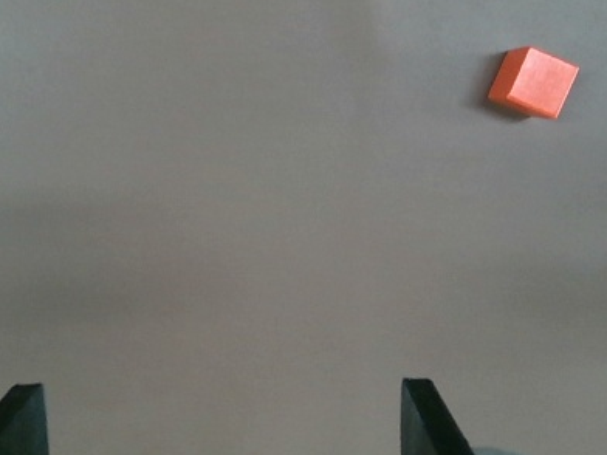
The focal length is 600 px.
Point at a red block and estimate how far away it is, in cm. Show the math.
Position in the image: (533, 81)
Edge pixels: (501, 69), (566, 97)
Apparent span = sqrt((566 - 501)**2 + (97 - 69)**2) = 71 px
Actual span ~ 6.1 cm
Depth = focal length * actual span / apparent span = 600 * 6.1 / 71 = 51.5 cm
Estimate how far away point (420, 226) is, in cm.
58.4
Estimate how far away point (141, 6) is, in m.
0.556
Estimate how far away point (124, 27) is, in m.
0.558
